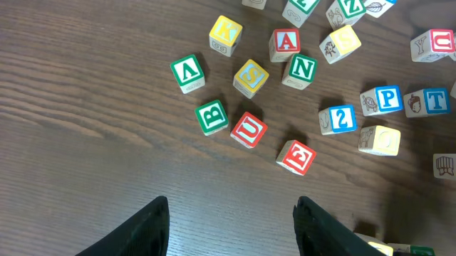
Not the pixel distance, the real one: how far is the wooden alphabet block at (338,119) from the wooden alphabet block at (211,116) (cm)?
Around 14.4 centimetres.
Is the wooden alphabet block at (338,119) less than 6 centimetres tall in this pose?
Yes.
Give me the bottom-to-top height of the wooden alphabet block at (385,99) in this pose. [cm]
Around 3.0 centimetres.
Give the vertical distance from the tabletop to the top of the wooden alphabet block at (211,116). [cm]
Around 3.1 centimetres.
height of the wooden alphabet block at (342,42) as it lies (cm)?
Around 3.1 centimetres.
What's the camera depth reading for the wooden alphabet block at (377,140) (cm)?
Around 26.2 centimetres.
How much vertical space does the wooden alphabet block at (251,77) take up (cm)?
Around 3.1 centimetres.
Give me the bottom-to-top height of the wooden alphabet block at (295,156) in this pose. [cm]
Around 3.0 centimetres.
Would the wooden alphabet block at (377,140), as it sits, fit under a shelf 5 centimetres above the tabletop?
Yes.
